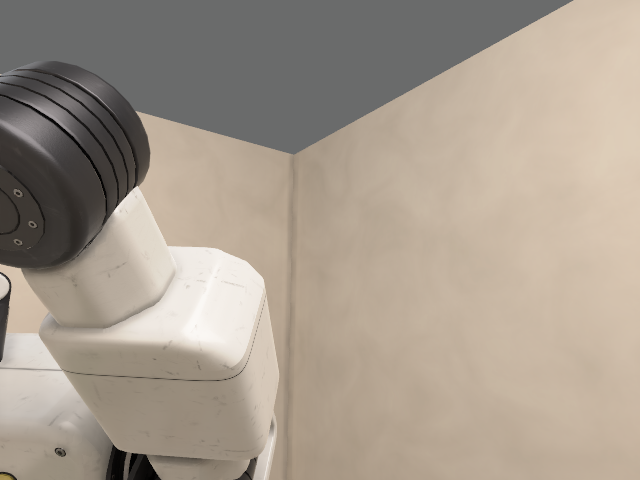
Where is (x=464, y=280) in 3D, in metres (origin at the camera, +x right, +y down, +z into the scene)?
(0.627, 0.176, 1.747)

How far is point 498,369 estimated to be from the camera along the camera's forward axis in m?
1.582

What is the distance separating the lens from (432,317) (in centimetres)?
186.0

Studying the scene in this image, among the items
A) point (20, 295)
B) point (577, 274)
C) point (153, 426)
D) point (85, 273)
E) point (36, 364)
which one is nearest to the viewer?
point (85, 273)

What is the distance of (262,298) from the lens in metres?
0.344

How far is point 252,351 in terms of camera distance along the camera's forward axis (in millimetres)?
315

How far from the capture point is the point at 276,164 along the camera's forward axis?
2931 millimetres

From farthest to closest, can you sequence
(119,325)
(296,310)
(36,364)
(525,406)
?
(296,310) → (525,406) → (36,364) → (119,325)

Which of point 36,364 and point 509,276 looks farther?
point 509,276

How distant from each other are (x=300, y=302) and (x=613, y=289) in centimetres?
182.4

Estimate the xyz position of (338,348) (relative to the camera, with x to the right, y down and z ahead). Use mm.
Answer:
(109, 640, 2373)

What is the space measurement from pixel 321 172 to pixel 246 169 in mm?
522

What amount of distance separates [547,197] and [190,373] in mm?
1559

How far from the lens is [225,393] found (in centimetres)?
30.1

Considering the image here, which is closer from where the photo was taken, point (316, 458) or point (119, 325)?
point (119, 325)

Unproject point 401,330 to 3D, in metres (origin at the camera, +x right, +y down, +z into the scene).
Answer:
(0.405, 0.450, 2.001)

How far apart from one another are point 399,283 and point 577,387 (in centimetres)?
87.5

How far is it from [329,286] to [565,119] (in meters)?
1.517

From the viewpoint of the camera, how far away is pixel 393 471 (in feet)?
6.380

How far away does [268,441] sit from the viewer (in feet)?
1.892

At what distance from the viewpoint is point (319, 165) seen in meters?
2.743

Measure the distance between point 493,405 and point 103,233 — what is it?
1693 millimetres
